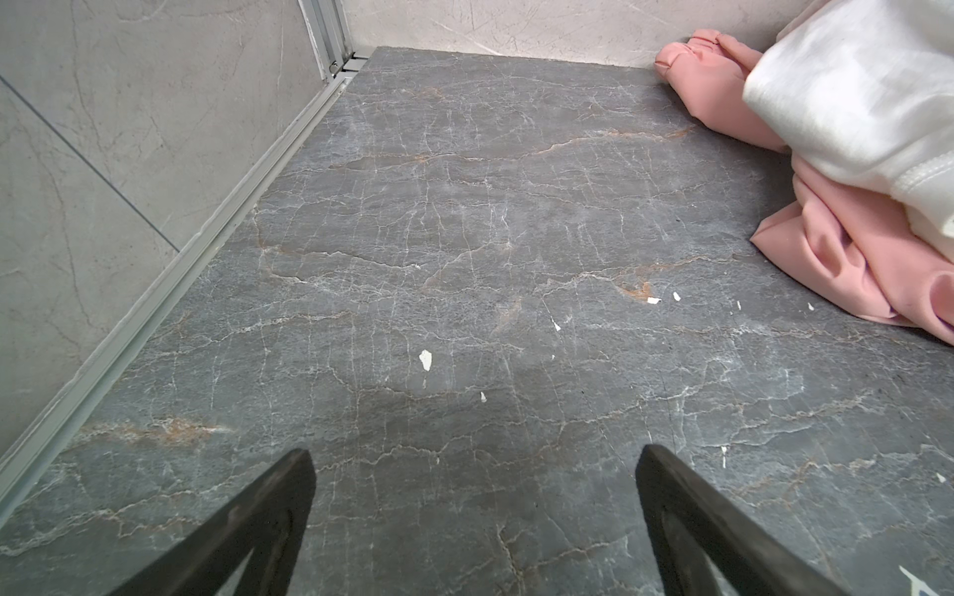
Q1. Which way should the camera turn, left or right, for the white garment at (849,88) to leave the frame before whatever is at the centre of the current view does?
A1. Left.

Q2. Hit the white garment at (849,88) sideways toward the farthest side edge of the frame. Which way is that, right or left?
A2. Left.

